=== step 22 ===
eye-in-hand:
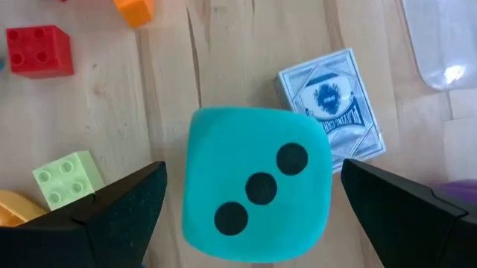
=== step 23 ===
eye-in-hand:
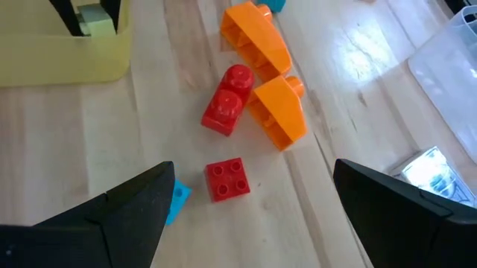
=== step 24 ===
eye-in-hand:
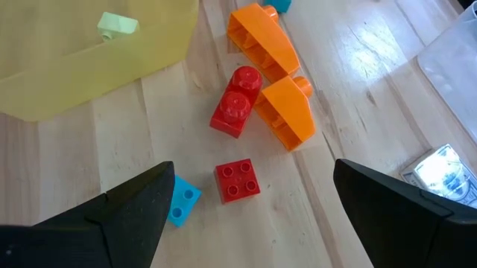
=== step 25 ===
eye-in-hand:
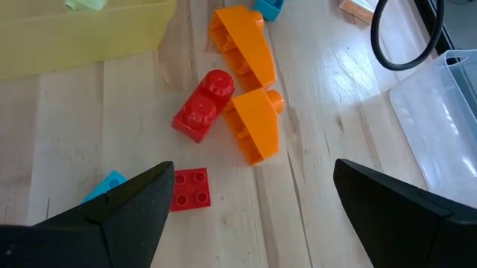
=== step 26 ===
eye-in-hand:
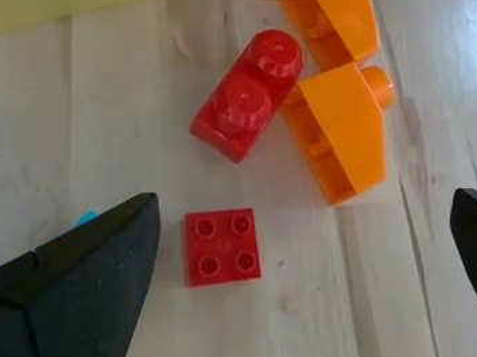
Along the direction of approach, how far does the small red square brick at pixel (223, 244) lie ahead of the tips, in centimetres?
7.2 cm along the approach axis.

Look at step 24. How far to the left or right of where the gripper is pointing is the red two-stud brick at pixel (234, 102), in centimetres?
Roughly 1.3 cm to the left.

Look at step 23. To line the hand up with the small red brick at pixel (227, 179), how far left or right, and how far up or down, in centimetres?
1.9 cm to the left and 5.3 cm down to line up with the small red brick at pixel (227, 179).

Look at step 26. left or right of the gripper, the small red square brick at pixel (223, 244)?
Left, as far as I can tell.

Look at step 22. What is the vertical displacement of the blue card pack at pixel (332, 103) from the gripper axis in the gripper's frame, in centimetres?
I'd say 0.8 cm up.

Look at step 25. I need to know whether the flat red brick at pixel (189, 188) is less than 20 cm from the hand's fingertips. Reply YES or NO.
YES

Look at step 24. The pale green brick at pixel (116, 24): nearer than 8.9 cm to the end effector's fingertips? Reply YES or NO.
NO

